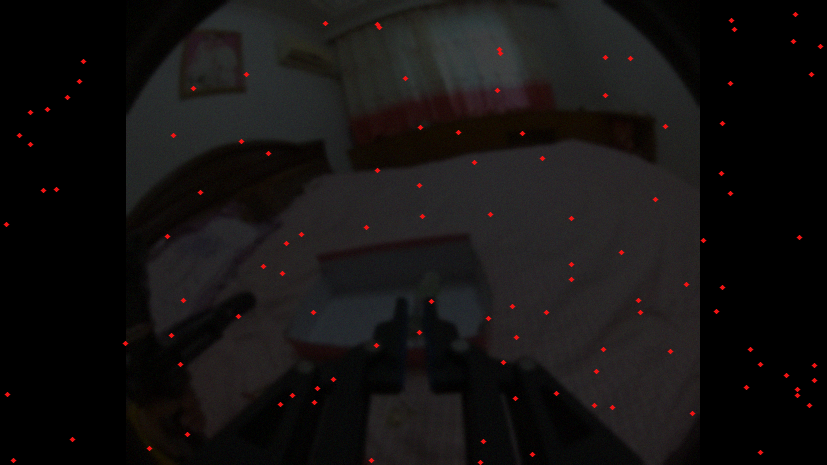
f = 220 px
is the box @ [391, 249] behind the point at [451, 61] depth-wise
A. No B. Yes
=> A. No
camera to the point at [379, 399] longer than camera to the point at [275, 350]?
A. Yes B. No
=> B. No
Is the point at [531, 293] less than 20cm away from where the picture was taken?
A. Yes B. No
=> B. No
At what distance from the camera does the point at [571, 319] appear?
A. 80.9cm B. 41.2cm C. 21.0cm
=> C. 21.0cm
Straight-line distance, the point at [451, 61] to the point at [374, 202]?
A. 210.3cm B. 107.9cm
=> A. 210.3cm
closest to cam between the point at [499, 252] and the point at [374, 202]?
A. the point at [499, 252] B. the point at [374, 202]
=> A. the point at [499, 252]
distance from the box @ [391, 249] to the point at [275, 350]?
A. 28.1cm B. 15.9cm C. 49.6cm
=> A. 28.1cm
